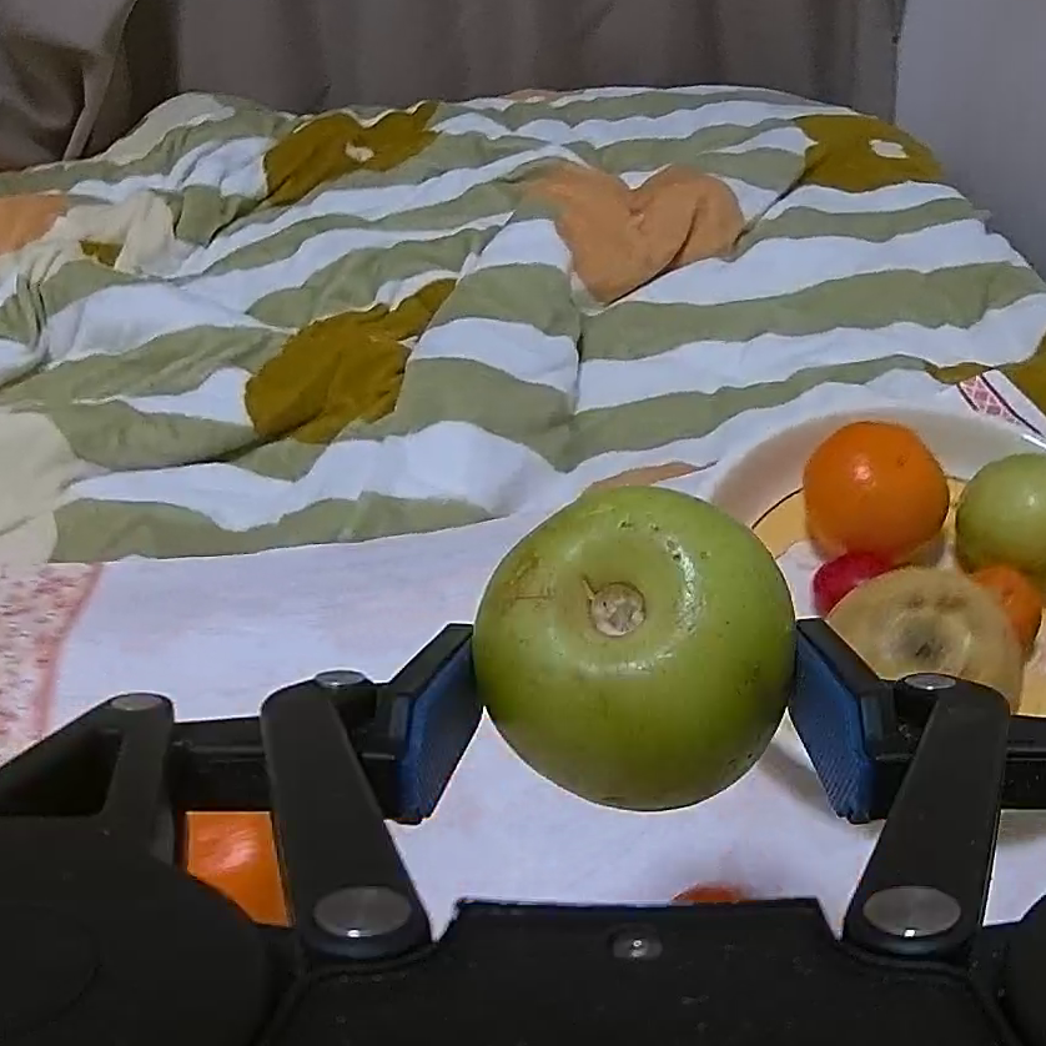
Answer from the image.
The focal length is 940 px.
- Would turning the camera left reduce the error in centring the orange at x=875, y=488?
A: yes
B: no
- B
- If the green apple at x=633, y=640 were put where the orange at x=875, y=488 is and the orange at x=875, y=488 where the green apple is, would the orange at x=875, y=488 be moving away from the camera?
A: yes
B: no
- B
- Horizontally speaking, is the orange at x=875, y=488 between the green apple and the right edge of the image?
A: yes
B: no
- A
